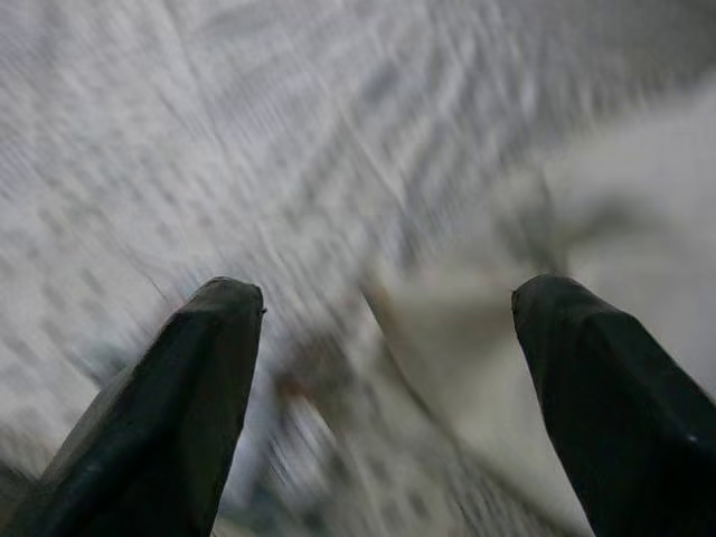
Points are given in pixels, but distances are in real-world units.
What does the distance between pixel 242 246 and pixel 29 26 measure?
0.845 feet

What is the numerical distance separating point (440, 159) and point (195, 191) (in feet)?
0.594

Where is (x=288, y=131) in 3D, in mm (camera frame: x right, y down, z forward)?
(-49, -94, 321)

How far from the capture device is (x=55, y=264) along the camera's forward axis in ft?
0.695

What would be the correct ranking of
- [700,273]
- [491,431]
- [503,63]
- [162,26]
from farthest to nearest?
[503,63] → [162,26] → [491,431] → [700,273]

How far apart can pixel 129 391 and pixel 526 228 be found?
0.559 feet

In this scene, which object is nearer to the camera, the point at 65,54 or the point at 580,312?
the point at 580,312

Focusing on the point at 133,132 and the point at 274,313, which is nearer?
the point at 274,313

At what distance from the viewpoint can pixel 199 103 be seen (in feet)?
1.046

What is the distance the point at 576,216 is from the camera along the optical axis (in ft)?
0.593

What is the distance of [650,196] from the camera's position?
0.166 m

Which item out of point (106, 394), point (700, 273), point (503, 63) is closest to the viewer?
point (106, 394)

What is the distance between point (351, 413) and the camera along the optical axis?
0.643ft

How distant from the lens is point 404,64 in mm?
440

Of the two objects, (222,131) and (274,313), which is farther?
(222,131)

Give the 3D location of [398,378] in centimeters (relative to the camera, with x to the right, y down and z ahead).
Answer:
(1.9, 5.3, 21.2)

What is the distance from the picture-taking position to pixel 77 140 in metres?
0.267

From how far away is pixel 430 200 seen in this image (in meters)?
0.309

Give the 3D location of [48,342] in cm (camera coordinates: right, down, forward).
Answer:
(-12.7, 3.2, 18.9)

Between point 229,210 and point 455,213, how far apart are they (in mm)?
147

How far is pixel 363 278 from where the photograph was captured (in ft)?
0.816

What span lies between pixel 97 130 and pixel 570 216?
0.268 meters

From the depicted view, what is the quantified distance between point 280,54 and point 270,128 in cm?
11.4
